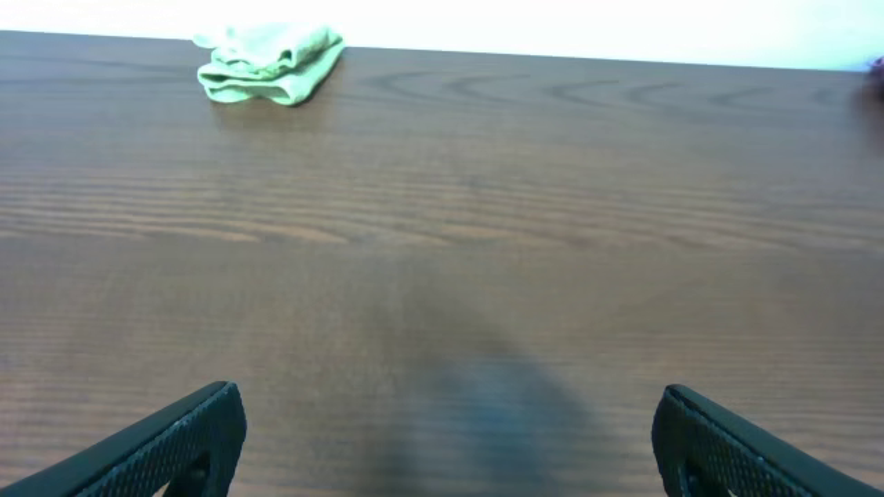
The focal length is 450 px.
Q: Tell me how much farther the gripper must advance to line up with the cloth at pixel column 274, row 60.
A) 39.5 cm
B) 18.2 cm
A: A
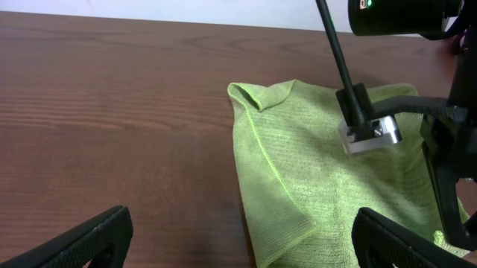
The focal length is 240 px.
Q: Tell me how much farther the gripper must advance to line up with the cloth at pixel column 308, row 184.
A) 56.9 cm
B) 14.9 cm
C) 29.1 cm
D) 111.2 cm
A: B
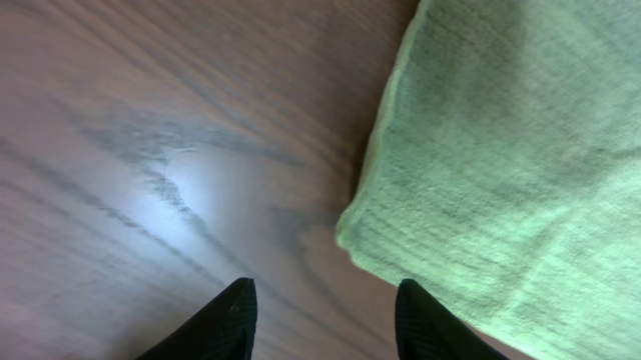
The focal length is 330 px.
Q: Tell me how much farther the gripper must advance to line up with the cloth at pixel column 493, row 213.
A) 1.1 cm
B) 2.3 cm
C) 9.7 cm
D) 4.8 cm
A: C
